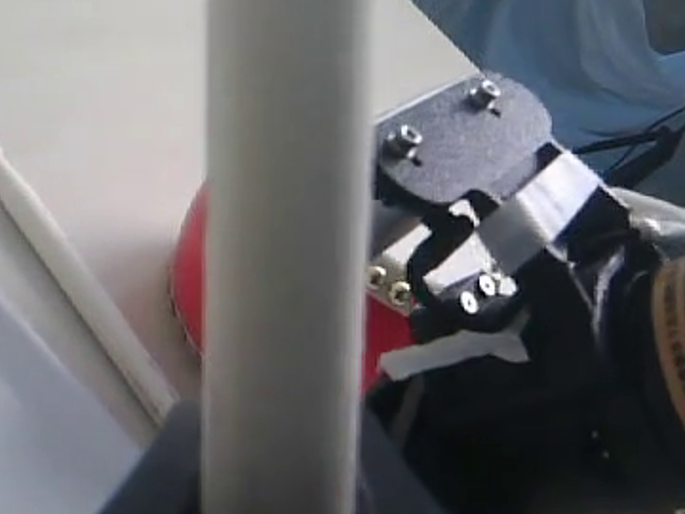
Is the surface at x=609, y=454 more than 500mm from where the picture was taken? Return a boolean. False
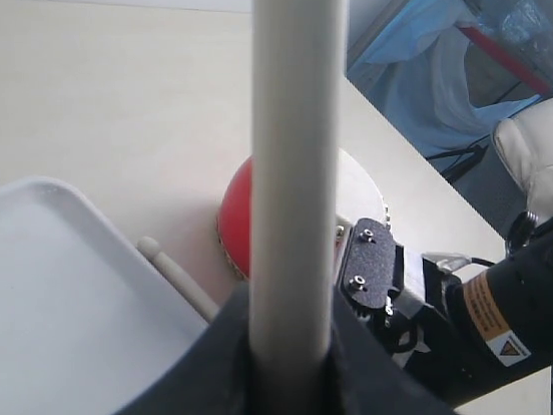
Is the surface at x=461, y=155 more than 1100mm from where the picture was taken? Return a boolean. True
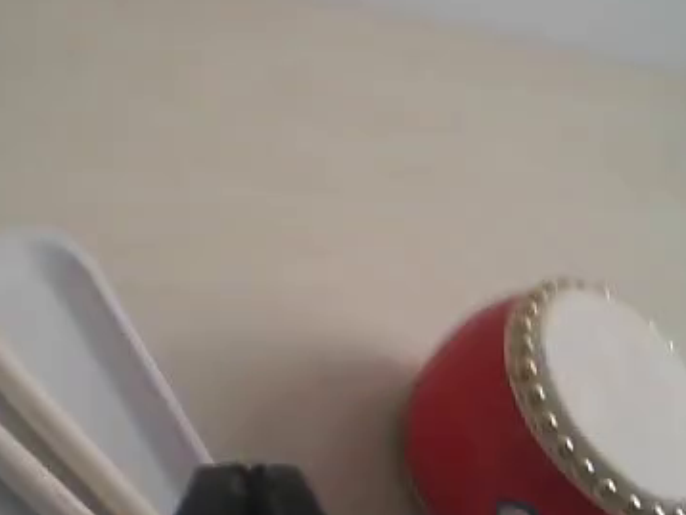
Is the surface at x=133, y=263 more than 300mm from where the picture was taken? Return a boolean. True
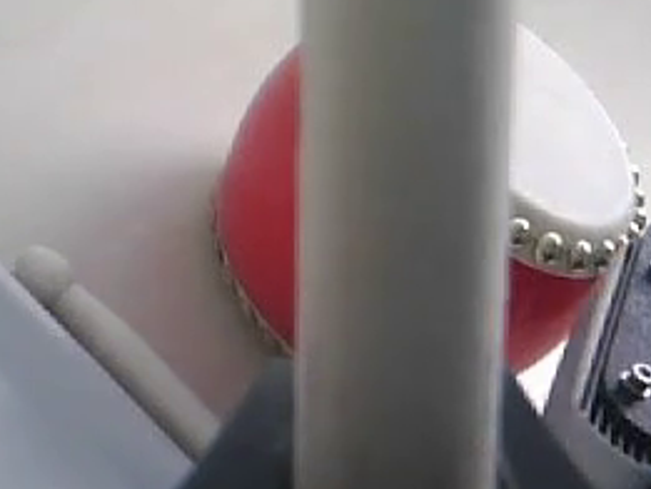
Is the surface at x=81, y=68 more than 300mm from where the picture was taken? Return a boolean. True
